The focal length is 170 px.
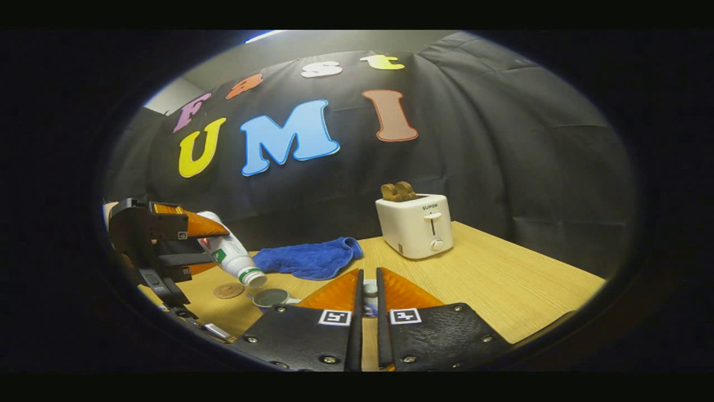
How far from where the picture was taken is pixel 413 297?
8.8cm

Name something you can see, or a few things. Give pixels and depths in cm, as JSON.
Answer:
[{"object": "toaster", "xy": [414, 225], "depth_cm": 30.5}, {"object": "lid", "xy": [369, 290], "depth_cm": 11.2}]

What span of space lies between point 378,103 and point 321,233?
0.524 m

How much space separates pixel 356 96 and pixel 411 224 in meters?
0.482

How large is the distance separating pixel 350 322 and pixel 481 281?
24.2 cm

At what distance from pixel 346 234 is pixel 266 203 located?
11.41 inches

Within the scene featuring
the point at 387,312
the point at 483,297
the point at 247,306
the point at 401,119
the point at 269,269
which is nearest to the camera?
the point at 387,312

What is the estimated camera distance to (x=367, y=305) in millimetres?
103

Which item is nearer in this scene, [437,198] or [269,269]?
[437,198]

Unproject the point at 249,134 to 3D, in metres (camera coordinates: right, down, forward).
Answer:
(-0.377, -0.315, 0.423)

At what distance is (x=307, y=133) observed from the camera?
0.439 metres

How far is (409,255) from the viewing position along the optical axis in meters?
0.318

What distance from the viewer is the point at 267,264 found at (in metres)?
0.378

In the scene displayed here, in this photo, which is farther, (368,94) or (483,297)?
(368,94)

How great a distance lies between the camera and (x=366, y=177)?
19.20 inches

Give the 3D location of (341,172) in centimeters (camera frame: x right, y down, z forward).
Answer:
(-4.8, -13.9, 48.0)

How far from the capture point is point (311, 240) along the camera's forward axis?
0.536 m

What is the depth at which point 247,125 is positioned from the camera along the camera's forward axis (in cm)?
41.2
